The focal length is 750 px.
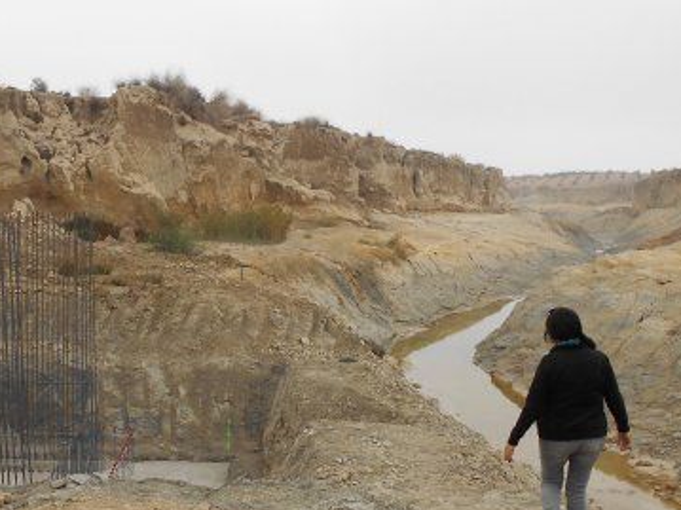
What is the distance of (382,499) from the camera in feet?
22.9

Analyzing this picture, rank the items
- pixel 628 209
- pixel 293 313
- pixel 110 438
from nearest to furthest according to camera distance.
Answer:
1. pixel 110 438
2. pixel 293 313
3. pixel 628 209

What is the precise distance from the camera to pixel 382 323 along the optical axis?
77.3 feet

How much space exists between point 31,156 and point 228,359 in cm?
925

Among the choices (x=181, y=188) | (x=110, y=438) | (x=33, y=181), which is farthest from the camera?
(x=181, y=188)

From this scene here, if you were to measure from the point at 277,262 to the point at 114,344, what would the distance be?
8139 millimetres

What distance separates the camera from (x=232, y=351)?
12.8m

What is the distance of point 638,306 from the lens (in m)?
19.1

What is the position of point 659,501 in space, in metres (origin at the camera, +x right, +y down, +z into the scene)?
(4.52, 3.56, 11.13)

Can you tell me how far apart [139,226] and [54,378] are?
30.5ft

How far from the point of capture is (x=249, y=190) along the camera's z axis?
25.3 metres

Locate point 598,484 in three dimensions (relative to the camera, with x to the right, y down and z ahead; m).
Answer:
(3.84, 3.47, 11.57)

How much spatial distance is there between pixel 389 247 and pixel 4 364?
1877 cm

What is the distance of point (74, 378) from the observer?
11.5m

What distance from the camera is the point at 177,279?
48.1ft

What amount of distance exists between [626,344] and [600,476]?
6461 mm

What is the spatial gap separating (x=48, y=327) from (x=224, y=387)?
3088 mm

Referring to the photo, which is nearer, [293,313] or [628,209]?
[293,313]

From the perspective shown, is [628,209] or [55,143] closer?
[55,143]

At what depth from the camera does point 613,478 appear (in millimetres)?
11950

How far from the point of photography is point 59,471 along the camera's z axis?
8831mm

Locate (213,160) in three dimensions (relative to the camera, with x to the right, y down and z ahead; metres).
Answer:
(-4.12, -3.03, 24.13)

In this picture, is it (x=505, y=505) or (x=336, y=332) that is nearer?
(x=505, y=505)
